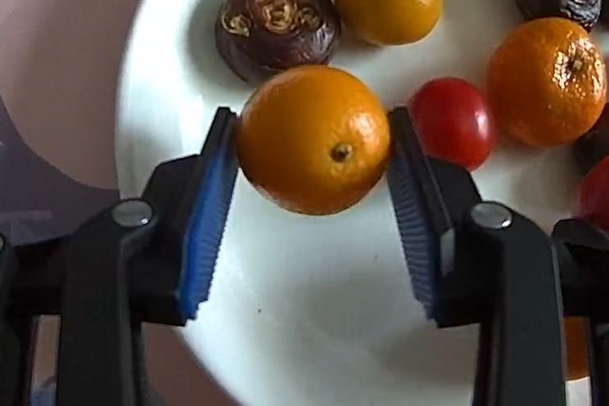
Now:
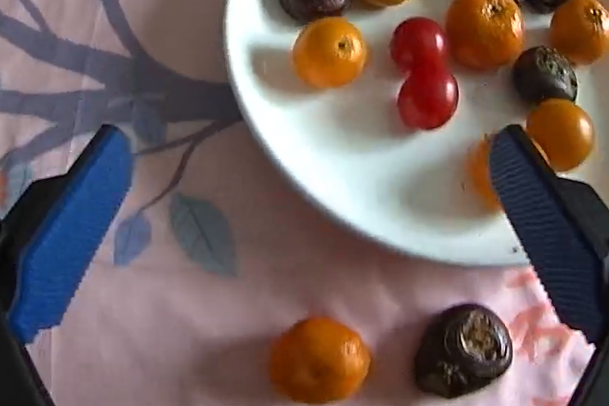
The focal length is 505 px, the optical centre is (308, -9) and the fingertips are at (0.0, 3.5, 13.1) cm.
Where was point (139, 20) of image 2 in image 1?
[8, 75]
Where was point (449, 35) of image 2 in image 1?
[494, 101]
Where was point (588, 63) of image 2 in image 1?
out of view
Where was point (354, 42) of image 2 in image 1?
[356, 150]
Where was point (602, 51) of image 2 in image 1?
out of view
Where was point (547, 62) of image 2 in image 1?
out of view
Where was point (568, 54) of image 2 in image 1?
out of view
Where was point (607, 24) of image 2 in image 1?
out of view
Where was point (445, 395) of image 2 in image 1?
out of view
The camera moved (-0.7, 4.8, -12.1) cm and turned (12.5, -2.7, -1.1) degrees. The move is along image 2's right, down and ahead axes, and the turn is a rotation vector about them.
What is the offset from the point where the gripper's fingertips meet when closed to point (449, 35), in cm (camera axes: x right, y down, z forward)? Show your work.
Match in image 1: (494, 101)
Lens distortion: large, but it has little effect on this depth
With the camera's turn undone = (494, 101) rotated by (-12.5, 2.7, 1.1) degrees = (534, 232)
Parallax in y = 232 - 35 = 197 px
Pixels from centre = 232 - (-9) = 241 px
Depth = (focal length * move down - pixels from centre * move ahead) / parallax = (505 * 4.8 - 241 * (-12.1)) / 197 = (2424 - (-2916.1)) / 197 = 5340.1 / 197 = 27.1 cm
Right of the camera ~ 7.8 cm
Down from the camera ~ 2.4 cm
Offset = (right, down, depth) - fingertips = (7.8, 2.4, 27.1) - (0.0, 3.5, 13.1) = (7.8, -1.1, 14.0) cm
Between the fingers? no
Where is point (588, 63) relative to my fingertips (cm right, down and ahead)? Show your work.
Match in image 1: out of view, so can't triangulate
Depth ~ 26.9 cm
Right of the camera ~ 16.9 cm
Down from the camera ~ 4.3 cm
Offset = (right, down, depth) - fingertips = (16.9, 4.3, 26.9) - (0.0, 3.5, 13.1) = (16.9, 0.8, 13.8) cm
Between the fingers? no
